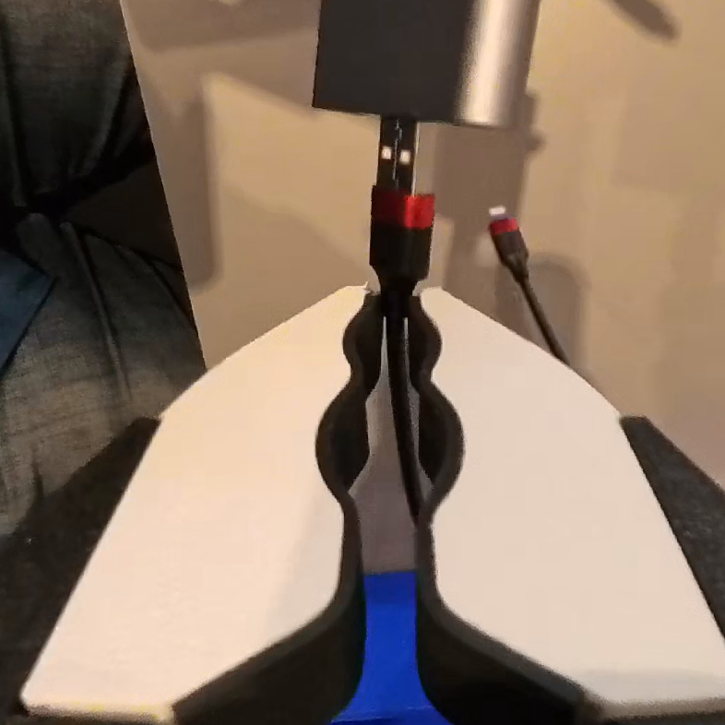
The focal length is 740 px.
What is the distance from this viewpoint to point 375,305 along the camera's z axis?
0.121 m

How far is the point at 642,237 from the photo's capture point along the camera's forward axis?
29.7cm

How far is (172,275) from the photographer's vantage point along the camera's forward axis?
0.593 metres

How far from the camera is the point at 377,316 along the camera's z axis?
121mm

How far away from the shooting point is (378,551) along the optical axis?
37.2 centimetres

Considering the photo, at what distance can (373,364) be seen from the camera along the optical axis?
0.416ft

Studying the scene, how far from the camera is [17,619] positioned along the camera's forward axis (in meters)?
0.073

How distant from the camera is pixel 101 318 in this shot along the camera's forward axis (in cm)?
54.4
